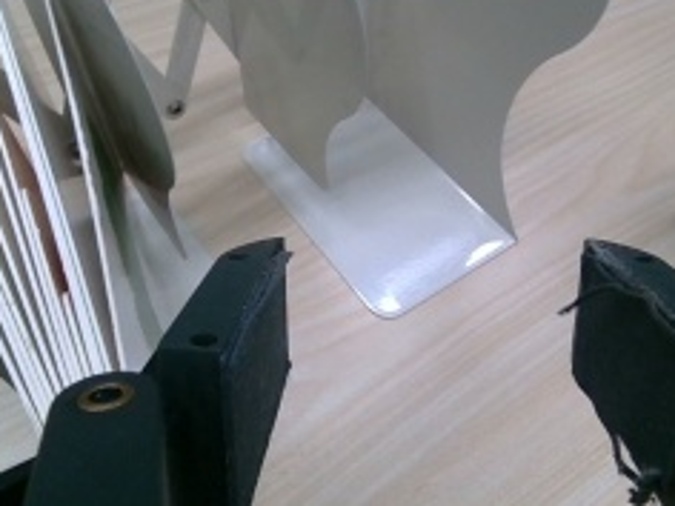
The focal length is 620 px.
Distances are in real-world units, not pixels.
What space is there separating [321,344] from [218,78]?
197 millimetres

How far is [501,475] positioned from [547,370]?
53mm

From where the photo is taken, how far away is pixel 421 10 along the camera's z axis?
292mm

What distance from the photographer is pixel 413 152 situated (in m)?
0.35

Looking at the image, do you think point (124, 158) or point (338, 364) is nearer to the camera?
point (124, 158)

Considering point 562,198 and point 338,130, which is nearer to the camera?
point 562,198

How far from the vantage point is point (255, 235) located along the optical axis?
0.31m

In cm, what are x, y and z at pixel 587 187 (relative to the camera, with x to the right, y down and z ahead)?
(13.8, -3.6, 33.2)

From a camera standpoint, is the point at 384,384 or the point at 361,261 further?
the point at 361,261

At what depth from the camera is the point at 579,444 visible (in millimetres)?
246

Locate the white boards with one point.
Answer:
[4, 201]

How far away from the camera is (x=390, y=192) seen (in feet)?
1.08

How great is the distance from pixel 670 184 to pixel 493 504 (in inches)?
8.25

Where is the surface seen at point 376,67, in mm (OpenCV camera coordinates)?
(22, -105, 350)

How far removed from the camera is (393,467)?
0.24 m

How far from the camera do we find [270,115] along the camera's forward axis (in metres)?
0.32

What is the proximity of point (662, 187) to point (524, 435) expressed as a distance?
0.568ft

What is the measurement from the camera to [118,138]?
0.21 metres
